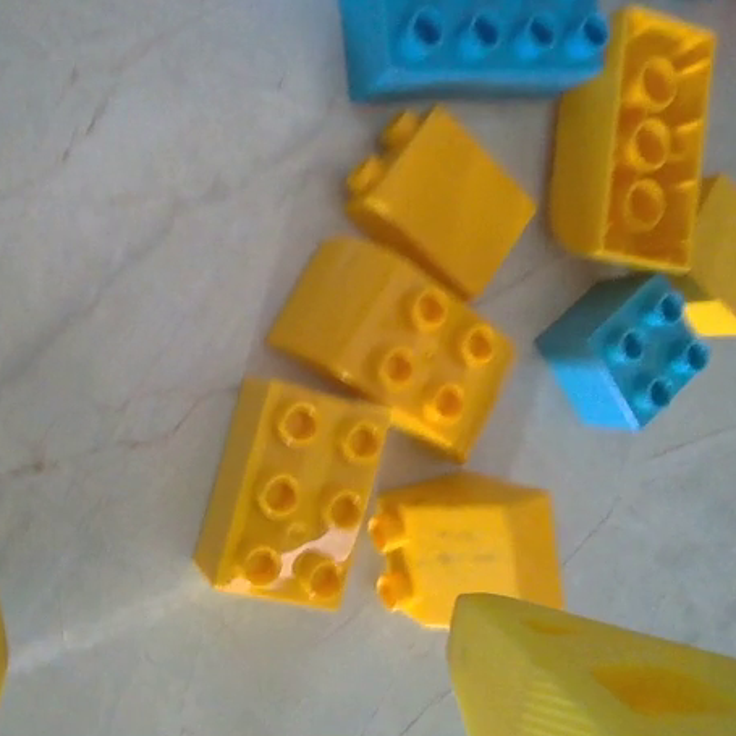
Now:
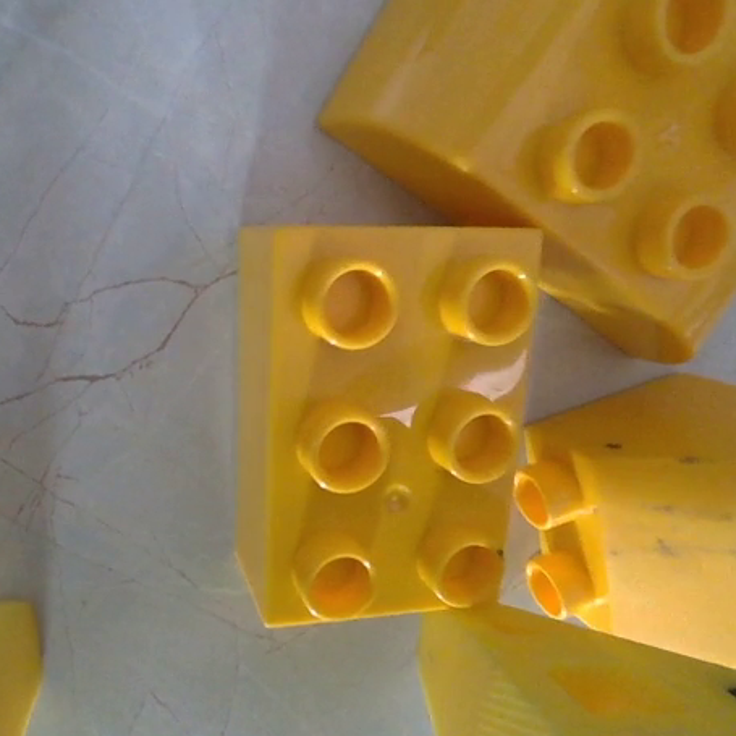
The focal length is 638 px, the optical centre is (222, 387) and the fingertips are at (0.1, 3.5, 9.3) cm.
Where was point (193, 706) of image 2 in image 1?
[170, 665]
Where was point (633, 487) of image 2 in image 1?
[428, 524]
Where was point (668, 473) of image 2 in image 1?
[444, 514]
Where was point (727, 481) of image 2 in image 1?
[471, 517]
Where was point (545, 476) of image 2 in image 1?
[386, 520]
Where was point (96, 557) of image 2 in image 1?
[122, 554]
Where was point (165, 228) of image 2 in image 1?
[184, 366]
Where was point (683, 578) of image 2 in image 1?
[451, 576]
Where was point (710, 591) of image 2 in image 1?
[465, 582]
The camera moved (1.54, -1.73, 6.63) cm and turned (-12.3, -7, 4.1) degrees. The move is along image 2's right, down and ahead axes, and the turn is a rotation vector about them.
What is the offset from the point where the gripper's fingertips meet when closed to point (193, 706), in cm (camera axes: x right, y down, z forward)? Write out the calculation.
Match in image 1: (170, 665)
Lens distortion: small
Corrected for the turn = (170, 665) rotated by (12.3, 7, -4.1) degrees = (263, 514)
Parallax in y = 514 - 706 = -192 px
Pixels from centre = 514 - 387 = 127 px
Depth = (focal length · move down - pixels from centre · move ahead) / parallax = (638 · (-1.73) - 127 · 6.63) / (-192) = (-1103.74 - 842.01) / (-192) = -1945.75 / (-192) = 10.1 cm
Right of the camera = (x - centre x) · depth / focal length = (193 - 222) · 10.1 / 638 = -0.5 cm
Down from the camera = (y - centre y) · depth / focal length = (706 - 387) · 10.1 / 638 = 5.0 cm
From the fingertips = (right, down, depth) - fingertips = (-0.5, 5.0, 10.1) - (0.1, 3.5, 9.3) = (-0.6, 1.5, 0.8) cm
Is that point where the fingertips would close? maybe
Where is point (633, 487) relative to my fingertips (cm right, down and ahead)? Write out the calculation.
Match in image 1: (428, 524)
Lens distortion: small
Corrected for the turn = (428, 524) rotated by (12.3, 7, -4.1) degrees = (518, 370)
Parallax in y = 370 - 487 = -117 px
Pixels from centre = 370 - 387 = -17 px
Depth = (focal length · move down - pixels from centre · move ahead) / parallax = (638 · (-1.73) - (-17) · 6.63) / (-117) = (-1103.74 - (-112.71)) / (-117) = -991.03 / (-117) = 8.5 cm
Right of the camera = (x - centre x) · depth / focal length = (633 - 222) · 8.5 / 638 = 5.5 cm
Down from the camera = (y - centre y) · depth / focal length = (487 - 387) · 8.5 / 638 = 1.3 cm
From the fingertips = (right, down, depth) - fingertips = (5.5, 1.3, 8.5) - (0.1, 3.5, 9.3) = (5.4, -2.2, -0.8) cm
Is that point where the fingertips would close? no
